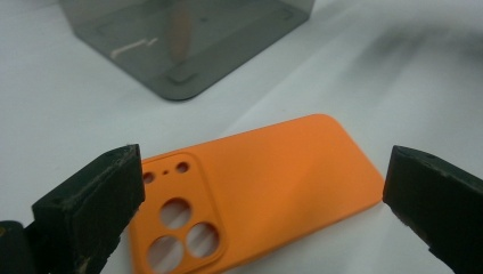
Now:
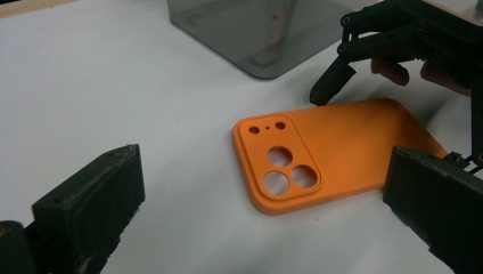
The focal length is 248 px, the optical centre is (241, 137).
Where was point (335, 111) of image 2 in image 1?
[255, 138]
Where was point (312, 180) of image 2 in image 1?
[215, 244]
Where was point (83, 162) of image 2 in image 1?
out of view
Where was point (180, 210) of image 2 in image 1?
out of view
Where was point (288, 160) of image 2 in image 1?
[188, 216]
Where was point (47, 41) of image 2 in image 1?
out of view
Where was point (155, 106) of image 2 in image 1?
[33, 151]
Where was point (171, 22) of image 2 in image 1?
[75, 33]
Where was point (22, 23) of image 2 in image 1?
out of view
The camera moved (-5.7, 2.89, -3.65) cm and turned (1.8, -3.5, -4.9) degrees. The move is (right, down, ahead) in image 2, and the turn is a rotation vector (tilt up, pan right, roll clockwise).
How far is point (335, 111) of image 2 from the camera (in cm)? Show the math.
Same point in image 1: (255, 138)
Lens distortion: small
Corrected for the turn = (255, 138) rotated by (-1.8, 3.5, 4.9) degrees = (270, 148)
Disparity in x = 270 - 335 = -65 px
Pixels from centre = 270 - 241 = 29 px
Depth = (focal length * move right - pixels from centre * move ahead) / disparity = (248 * (-5.7) - 29 * (-3.65)) / (-65) = (-1413.6 - (-105.85)) / (-65) = -1307.75 / (-65) = 20.1 cm
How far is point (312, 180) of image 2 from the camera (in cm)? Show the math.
Same point in image 1: (215, 244)
Lens distortion: small
Corrected for the turn = (215, 244) rotated by (-1.8, 3.5, 4.9) degrees = (221, 251)
Disparity in x = 221 - 312 = -91 px
Pixels from centre = 221 - 241 = -20 px
Depth = (focal length * move right - pixels from centre * move ahead) / disparity = (248 * (-5.7) - (-20) * (-3.65)) / (-91) = (-1413.6 - 73) / (-91) = -1486.6 / (-91) = 16.3 cm
